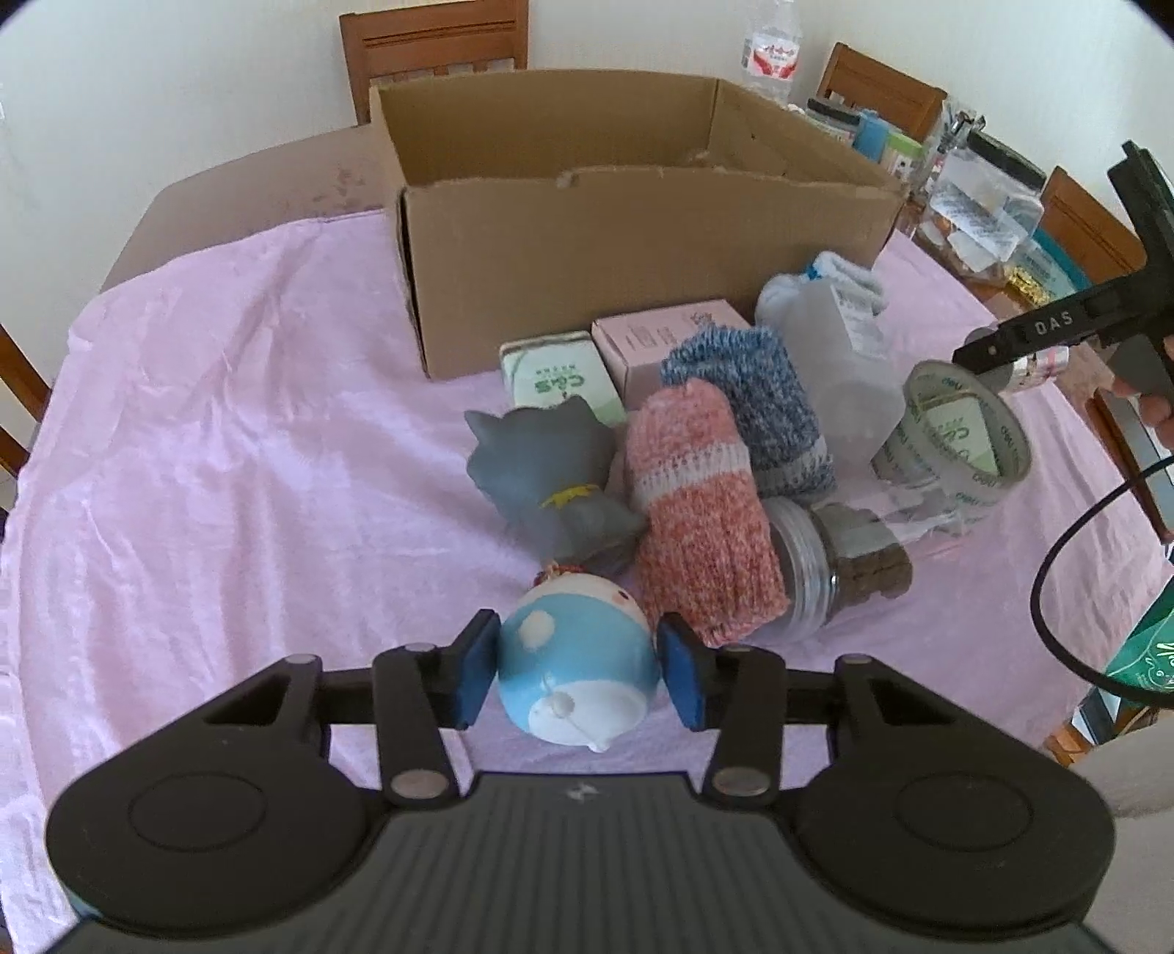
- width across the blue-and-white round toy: 3.9 centimeters.
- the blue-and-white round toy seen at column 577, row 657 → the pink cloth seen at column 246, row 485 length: 18.4 centimeters.
